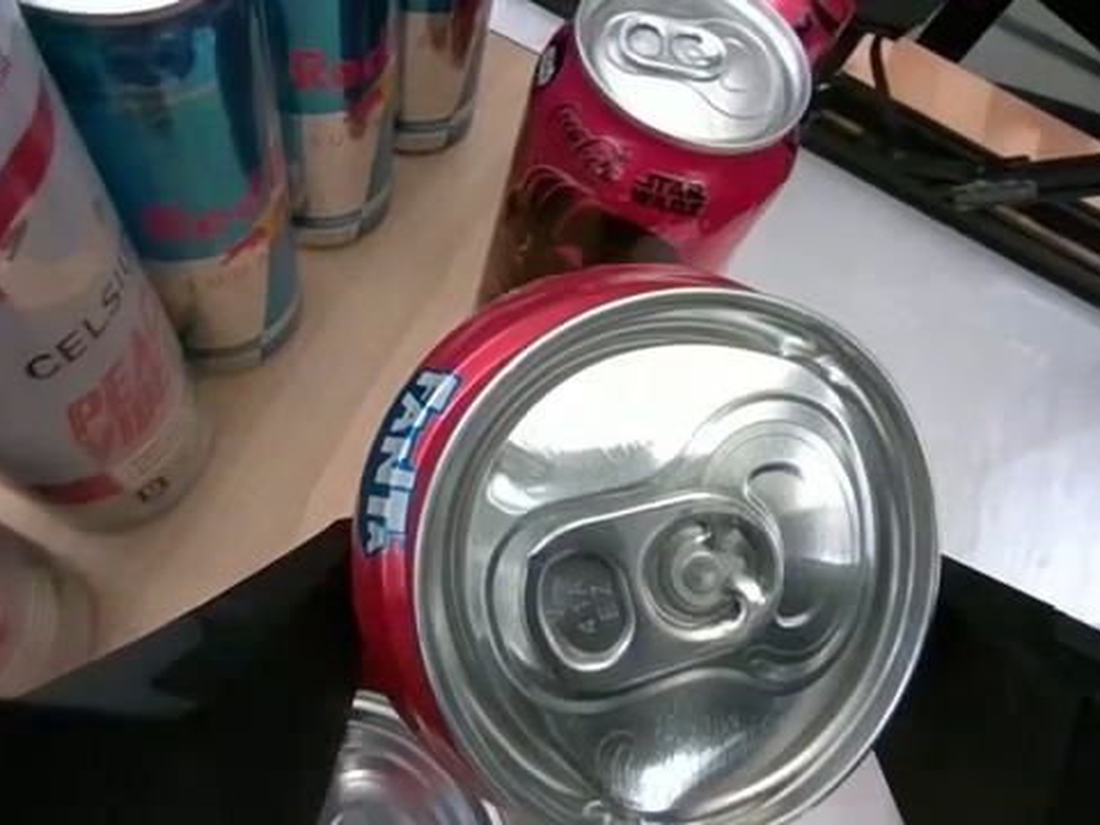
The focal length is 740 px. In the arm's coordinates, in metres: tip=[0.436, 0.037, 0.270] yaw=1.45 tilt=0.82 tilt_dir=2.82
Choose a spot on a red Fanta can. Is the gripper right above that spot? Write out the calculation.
Red Fanta can: at (668, 551)
Going straight down, the gripper lands at: (584, 548)
Error right in the image: about -0.001 m
Error up in the image: about -0.009 m
Image right, in the arm's axes = (cos(yaw), sin(yaw)) = (cos(1.45), sin(1.45)) = (0.121, 0.993)
Image up, in the arm's axes = (-sin(yaw), cos(yaw)) = (-0.993, 0.121)
Move = error right * image right + error up * image up = -0.001 * (0.121, 0.993) + (-0.009) * (-0.993, 0.121) = (0.009, -0.002) m
Target = tip + move = (0.436, 0.037) + (0.009, -0.002) = (0.445, 0.035) m
Length of the move = sqrt(0.009^2 + (-0.002)^2) = 0.009 m
Lined up (within 0.02 m)? 0.009 < 0.02, so yes
